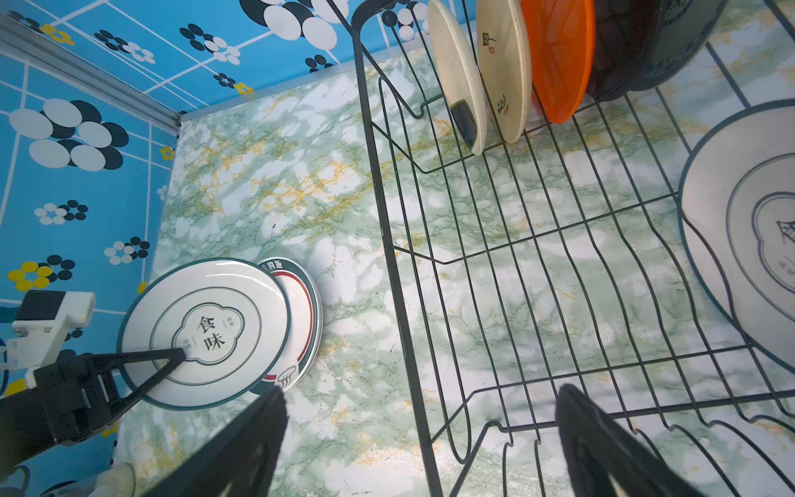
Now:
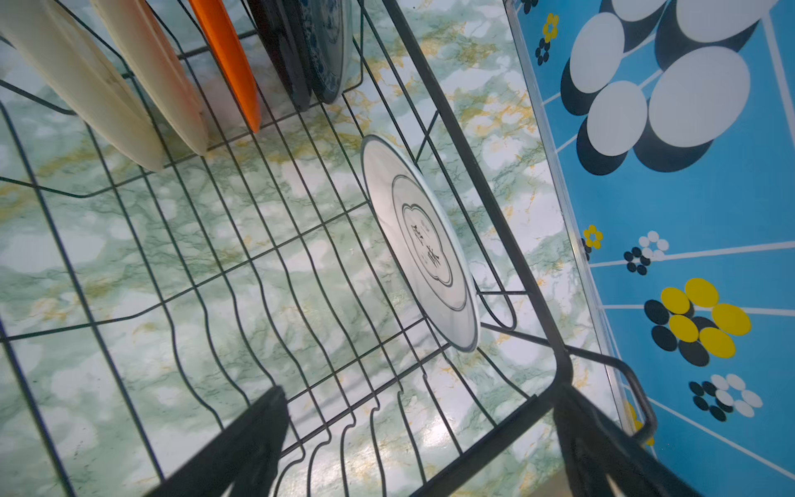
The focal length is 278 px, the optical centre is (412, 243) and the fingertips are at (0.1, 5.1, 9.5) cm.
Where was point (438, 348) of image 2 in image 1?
[768, 392]
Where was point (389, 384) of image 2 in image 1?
[682, 408]
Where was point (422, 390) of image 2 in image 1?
[721, 438]
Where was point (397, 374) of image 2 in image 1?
[695, 400]
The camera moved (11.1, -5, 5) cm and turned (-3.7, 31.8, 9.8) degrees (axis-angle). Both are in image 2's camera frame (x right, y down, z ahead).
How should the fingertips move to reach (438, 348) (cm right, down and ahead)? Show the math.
In image 1: (768, 392)
Lens distortion: small
With the camera's turn undone = (768, 392) rotated by (3.7, -31.8, -9.8) degrees = (522, 293)
Parallax in x = 522 − 438 = 84 px
Pixels from centre = 522 − 412 = 110 px
Depth = (focal length × move right − pixels from centre × move ahead) / parallax = (278 × 11.1 − 110 × 5) / 84 = (3085.8 − 550) / 84 = 2535.8 / 84 = 30.2 cm
Right of the camera ≈ 2.8 cm
Down from the camera ≈ 10.7 cm
From the fingertips = (right, down, depth) − fingertips = (2.8, 10.7, 30.2) − (0.1, 5.1, 9.5) = (2.7, 5.6, 20.7) cm
Between the fingers? no
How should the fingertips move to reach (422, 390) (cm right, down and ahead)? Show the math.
In image 1: (721, 438)
Lens distortion: small
With the camera's turn undone = (721, 438) rotated by (3.7, -31.8, -9.8) degrees = (505, 331)
Parallax in x = 505 − 422 = 83 px
Pixels from centre = 505 − 412 = 93 px
Depth = (focal length × move right − pixels from centre × move ahead) / parallax = (278 × 11.1 − 93 × 5) / 83 = (3085.8 − 465) / 83 = 2620.8 / 83 = 31.6 cm
Right of the camera ≈ 1.1 cm
Down from the camera ≈ 15.6 cm
From the fingertips = (right, down, depth) − fingertips = (1.1, 15.6, 31.6) − (0.1, 5.1, 9.5) = (1.0, 10.5, 22.1) cm
Between the fingers? no
